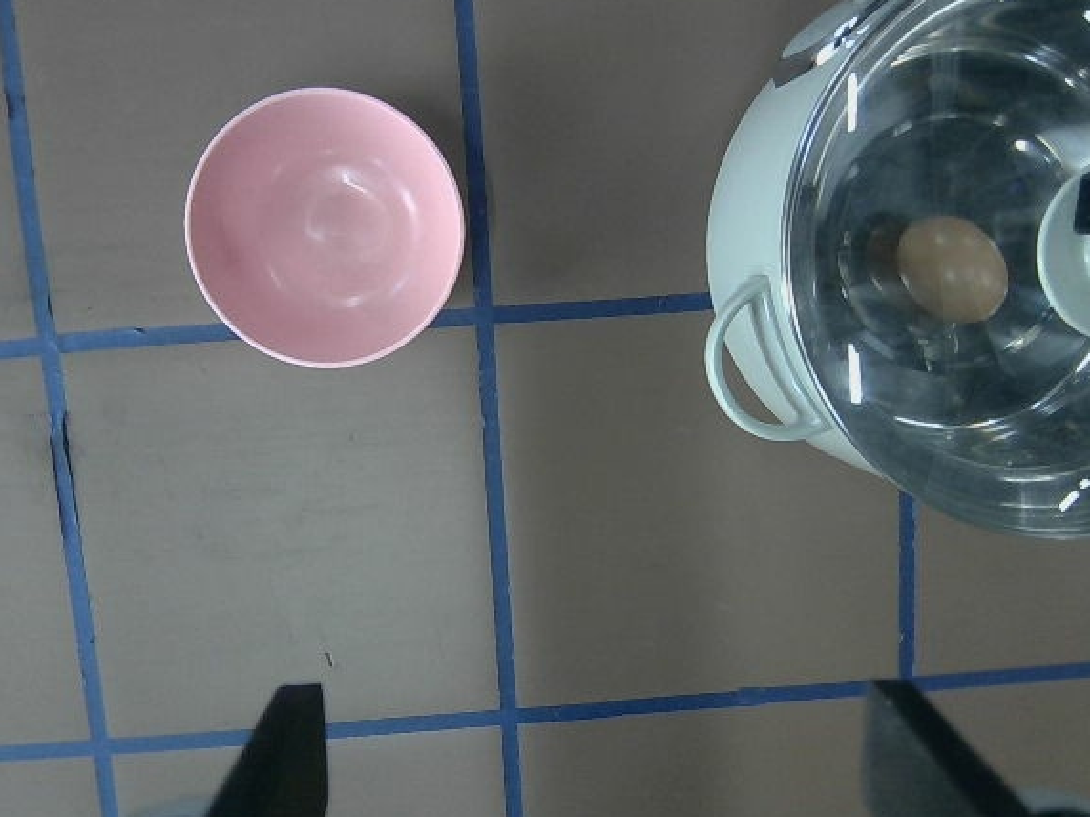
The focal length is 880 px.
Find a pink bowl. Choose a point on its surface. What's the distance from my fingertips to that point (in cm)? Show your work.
Where the fingertips would meet: at (588, 703), depth ~ 16.0 cm
Pink bowl: at (321, 207), depth ~ 46.9 cm
Forward = object depth - fingertip depth = 46.9 - 16.0 = 30.9 cm
Right of the fingertips ~ -11.9 cm
Down from the fingertips ~ -15.1 cm
Distance = sqrt(forward**2 + right**2 + down**2) = sqrt(30.9**2 + (-11.9)**2 + (-15.1)**2) = 36.4 cm
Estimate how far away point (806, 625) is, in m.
0.52
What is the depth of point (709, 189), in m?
0.49
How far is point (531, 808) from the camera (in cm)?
53.1
